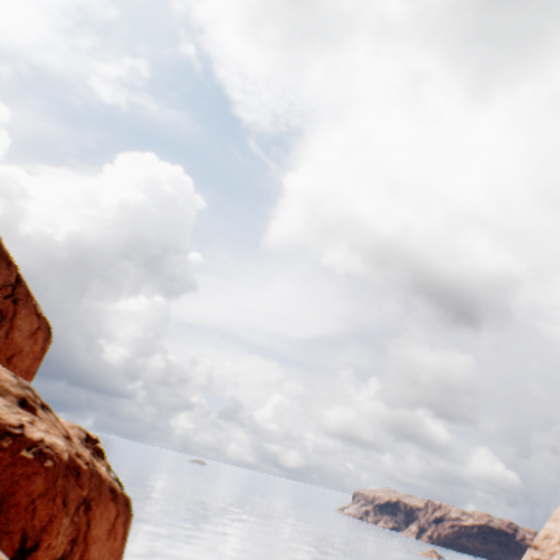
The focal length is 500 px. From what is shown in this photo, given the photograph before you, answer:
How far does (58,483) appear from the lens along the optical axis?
53.6ft

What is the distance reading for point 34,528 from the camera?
50.5 ft

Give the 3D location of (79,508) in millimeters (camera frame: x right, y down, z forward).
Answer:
(-6651, 7941, 19115)

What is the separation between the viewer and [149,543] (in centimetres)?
8581

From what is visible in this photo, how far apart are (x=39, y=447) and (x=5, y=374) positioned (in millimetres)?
4960

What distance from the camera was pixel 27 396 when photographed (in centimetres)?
2040

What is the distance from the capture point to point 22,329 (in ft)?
112

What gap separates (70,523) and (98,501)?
399 cm

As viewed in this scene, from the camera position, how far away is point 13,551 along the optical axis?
49.0 feet

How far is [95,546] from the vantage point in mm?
22142

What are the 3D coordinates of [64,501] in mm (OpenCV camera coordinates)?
(-6563, 7050, 17532)

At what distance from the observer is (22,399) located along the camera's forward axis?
19.8 metres

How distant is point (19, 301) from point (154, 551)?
205 feet

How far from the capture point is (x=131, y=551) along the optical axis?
257 ft

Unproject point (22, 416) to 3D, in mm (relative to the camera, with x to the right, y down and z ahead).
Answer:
(-7752, 4238, 17365)
